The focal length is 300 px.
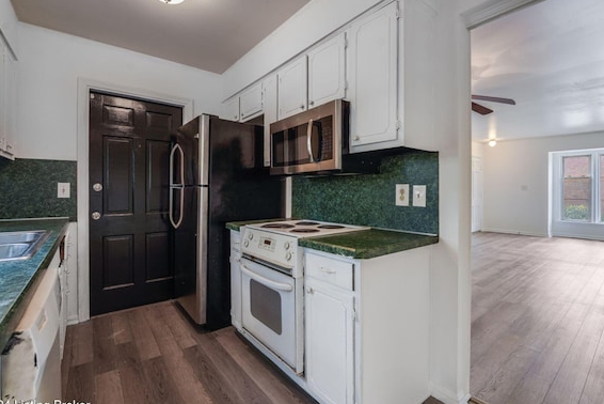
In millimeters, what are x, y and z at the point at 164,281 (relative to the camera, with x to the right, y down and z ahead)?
(-1399, 813, 3107)

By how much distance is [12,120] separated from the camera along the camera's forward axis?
2.25 m

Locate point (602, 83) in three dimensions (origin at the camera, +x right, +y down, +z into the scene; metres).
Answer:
(3.70, -1.45, 3.48)

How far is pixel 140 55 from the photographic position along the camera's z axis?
2917 mm

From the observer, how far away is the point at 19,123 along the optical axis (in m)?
2.44

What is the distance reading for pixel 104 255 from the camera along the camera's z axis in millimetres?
2808

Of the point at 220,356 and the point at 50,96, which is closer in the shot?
the point at 220,356

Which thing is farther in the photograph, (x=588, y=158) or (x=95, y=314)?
(x=588, y=158)

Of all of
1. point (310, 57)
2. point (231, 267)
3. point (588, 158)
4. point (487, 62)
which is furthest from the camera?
point (588, 158)

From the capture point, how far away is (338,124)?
168 cm

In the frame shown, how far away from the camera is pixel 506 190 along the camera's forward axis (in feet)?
24.7

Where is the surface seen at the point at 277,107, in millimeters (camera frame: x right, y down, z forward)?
(-189, -763, 2385)

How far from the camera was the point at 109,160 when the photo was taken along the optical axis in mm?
2824

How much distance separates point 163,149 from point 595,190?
29.2ft

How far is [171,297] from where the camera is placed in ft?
10.3

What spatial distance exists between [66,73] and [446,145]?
10.2 feet

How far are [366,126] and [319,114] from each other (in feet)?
1.03

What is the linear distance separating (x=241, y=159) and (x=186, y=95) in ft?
4.11

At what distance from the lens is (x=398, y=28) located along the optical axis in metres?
1.47

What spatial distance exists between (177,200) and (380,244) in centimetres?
206

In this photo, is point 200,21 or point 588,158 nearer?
point 200,21

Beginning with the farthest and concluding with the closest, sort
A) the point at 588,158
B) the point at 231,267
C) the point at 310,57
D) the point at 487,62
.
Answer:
the point at 588,158 → the point at 487,62 → the point at 231,267 → the point at 310,57

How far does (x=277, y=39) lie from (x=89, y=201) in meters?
2.17
